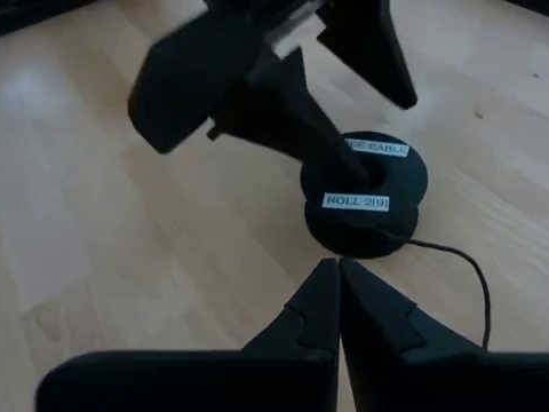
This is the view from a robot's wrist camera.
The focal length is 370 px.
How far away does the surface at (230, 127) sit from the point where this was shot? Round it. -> Around 0.18 meters.
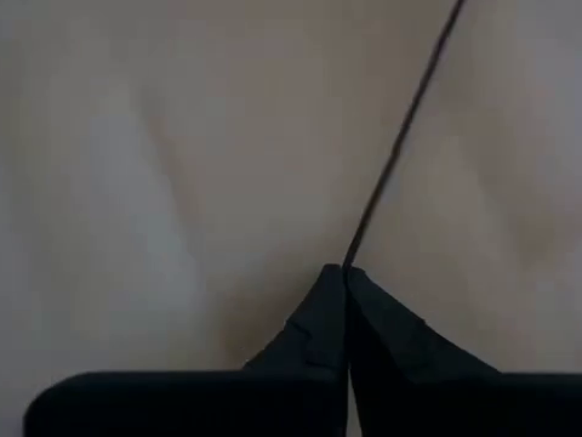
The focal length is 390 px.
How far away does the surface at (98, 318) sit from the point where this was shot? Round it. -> Around 0.10 meters.
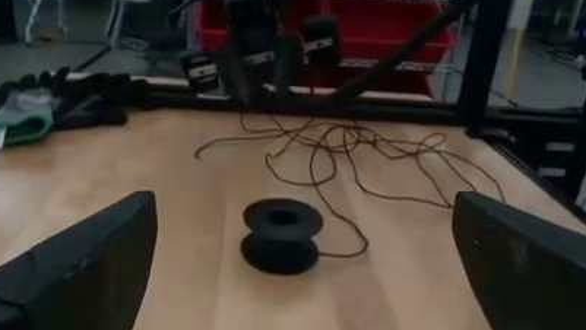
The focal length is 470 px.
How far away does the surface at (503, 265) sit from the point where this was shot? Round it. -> Around 0.09 meters.
